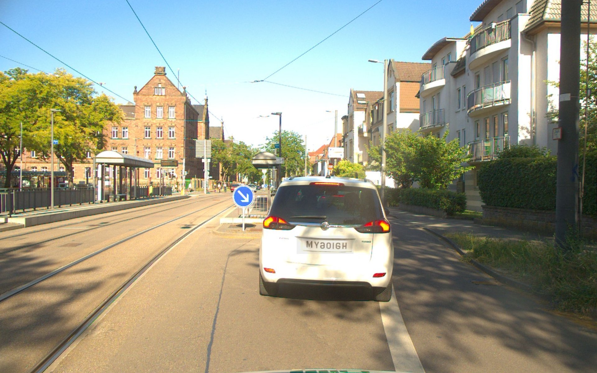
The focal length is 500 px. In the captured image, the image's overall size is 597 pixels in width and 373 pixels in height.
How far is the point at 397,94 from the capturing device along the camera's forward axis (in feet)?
163

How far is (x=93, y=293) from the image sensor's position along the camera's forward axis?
23.0 ft

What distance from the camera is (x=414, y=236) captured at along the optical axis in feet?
52.0

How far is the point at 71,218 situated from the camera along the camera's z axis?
21.0 metres

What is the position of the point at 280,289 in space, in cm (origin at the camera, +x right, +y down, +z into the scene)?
(-28, 127, 630)

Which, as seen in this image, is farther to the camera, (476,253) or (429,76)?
(429,76)

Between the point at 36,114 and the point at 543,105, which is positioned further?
the point at 36,114

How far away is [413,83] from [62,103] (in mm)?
35903

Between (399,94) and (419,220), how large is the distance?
29.4 metres

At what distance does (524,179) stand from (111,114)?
166ft

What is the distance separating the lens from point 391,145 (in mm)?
34602

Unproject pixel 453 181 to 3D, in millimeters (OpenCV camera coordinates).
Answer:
(10328, -129, 34558)

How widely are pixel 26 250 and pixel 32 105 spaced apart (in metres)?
47.6

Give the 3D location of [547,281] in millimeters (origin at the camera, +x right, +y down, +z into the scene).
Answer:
(3728, 1431, 7679)

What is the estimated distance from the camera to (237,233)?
14.5 meters

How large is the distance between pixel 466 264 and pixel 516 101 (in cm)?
1734

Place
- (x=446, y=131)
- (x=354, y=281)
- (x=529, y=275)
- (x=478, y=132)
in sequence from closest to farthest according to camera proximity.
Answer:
(x=354, y=281) < (x=529, y=275) < (x=478, y=132) < (x=446, y=131)

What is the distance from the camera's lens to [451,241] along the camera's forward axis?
567 inches

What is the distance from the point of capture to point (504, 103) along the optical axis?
2609 cm

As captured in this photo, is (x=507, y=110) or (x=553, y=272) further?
(x=507, y=110)

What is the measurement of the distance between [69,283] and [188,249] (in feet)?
13.3

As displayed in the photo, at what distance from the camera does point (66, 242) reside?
42.9 feet

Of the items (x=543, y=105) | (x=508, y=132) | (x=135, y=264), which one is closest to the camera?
(x=135, y=264)
